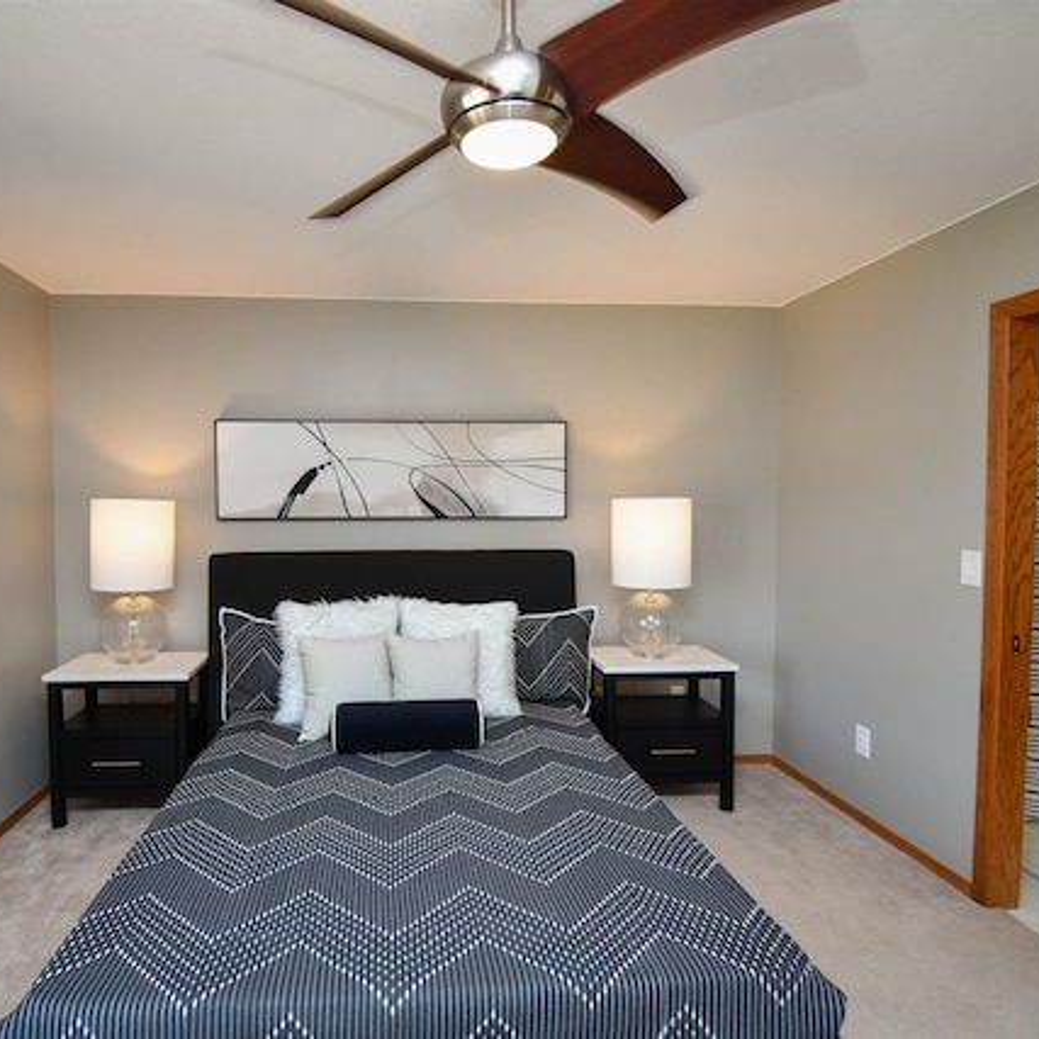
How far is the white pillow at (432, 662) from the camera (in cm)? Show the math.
Edge pixels: (389, 666), (478, 666)
Real size ≈ 34.3 cm
Apparent size = 478 − 389 = 89 px
Focal length ≈ 700 px
Distance = focal length × real size ÷ apparent size = 700 × 34.3 ÷ 89 = 269.8 cm
